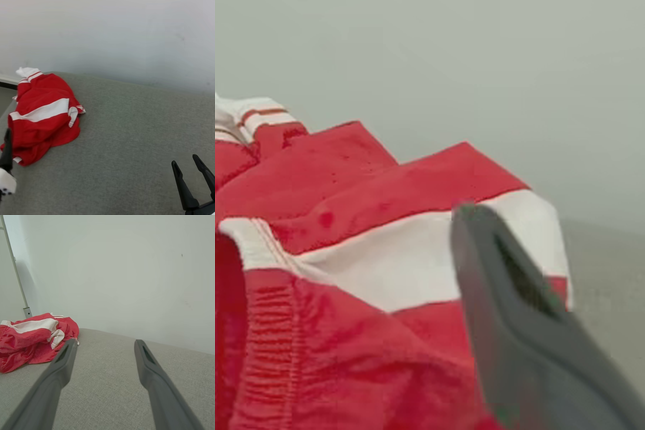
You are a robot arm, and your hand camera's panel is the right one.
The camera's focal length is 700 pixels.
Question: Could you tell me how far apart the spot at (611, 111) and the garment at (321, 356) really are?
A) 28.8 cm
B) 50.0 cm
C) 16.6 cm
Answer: B) 50.0 cm

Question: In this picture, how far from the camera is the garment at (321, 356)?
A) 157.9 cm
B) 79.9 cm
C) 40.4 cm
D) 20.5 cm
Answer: D) 20.5 cm

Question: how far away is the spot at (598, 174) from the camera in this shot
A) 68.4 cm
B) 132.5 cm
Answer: A) 68.4 cm

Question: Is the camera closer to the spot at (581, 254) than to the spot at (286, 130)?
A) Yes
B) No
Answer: B) No

